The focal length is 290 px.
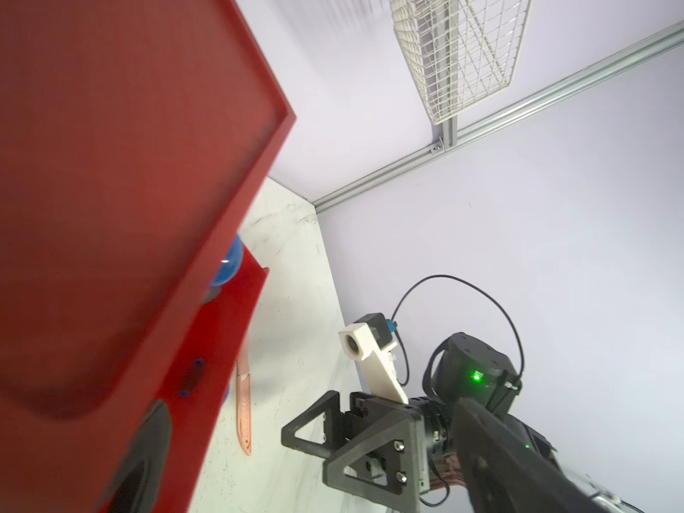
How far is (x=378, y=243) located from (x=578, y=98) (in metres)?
0.539

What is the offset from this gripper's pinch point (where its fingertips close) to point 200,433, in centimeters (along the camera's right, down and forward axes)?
(-6.6, 3.8, 5.2)

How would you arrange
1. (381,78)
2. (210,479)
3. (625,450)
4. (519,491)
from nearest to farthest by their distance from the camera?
(519,491) < (210,479) < (381,78) < (625,450)

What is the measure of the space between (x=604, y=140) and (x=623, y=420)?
0.541 m

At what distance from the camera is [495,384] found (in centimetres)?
30.2

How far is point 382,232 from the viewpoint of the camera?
82.7 centimetres

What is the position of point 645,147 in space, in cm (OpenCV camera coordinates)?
(62.0, -21.1, 65.3)

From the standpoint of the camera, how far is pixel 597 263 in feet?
2.172

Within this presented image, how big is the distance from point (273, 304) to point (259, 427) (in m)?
0.175

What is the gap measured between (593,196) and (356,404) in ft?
2.241

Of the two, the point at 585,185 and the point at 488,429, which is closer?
the point at 488,429

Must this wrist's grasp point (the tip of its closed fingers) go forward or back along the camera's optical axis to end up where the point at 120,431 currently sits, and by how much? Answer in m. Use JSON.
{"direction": "back", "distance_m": 0.048}

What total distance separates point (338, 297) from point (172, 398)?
689mm

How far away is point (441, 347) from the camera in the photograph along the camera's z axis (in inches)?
13.94

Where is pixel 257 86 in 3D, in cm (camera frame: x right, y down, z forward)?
(-4.0, -7.5, 13.1)

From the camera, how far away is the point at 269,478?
0.362 meters

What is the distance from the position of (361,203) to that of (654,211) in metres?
0.613

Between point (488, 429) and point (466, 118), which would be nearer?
point (488, 429)

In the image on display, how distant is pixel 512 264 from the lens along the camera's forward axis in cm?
71.5

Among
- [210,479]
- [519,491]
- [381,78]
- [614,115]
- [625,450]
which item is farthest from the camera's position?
[614,115]

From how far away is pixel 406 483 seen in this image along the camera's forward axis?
23.7cm

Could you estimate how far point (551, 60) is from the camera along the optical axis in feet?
2.045

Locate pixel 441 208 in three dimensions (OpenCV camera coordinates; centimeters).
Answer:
(25.4, -11.7, 77.9)

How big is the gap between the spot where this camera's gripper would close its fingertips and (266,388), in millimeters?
350

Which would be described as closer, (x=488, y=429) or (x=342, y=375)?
(x=488, y=429)

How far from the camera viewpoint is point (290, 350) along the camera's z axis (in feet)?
1.617

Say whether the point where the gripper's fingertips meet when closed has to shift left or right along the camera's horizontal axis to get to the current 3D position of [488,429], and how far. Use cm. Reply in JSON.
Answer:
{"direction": "right", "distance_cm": 4.9}
